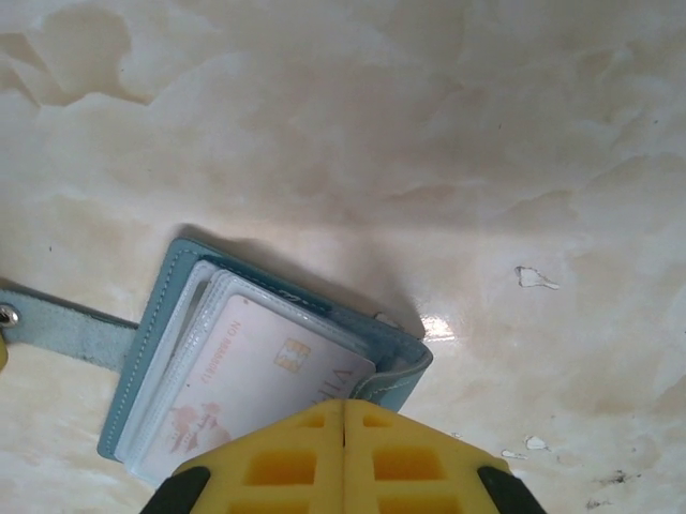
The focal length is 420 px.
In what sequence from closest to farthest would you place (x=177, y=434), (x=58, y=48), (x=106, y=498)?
(x=58, y=48), (x=177, y=434), (x=106, y=498)

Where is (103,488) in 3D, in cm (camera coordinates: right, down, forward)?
(-10.5, 10.0, 18.3)

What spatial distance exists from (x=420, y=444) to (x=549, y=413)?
117mm

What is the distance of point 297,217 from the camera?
139 mm

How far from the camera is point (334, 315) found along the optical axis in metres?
0.145

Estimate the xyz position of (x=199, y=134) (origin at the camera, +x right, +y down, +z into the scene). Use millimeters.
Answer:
(-44, -40, 130)

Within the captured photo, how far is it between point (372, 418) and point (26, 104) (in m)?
0.139

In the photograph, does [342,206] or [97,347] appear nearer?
[342,206]

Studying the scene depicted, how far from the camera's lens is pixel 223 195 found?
5.39 inches

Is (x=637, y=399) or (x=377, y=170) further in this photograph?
(x=637, y=399)

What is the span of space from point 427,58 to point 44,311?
6.16 inches

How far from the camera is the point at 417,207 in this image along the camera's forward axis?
136 mm

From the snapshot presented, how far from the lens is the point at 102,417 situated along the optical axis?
0.169 m

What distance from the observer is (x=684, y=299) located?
144 mm

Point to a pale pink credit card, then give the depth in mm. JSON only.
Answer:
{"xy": [253, 390], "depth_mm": 143}

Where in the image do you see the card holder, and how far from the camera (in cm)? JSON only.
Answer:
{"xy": [161, 310], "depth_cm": 14.6}

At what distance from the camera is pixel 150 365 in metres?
0.151

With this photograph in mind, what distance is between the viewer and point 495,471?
62mm

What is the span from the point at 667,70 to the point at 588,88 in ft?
0.071
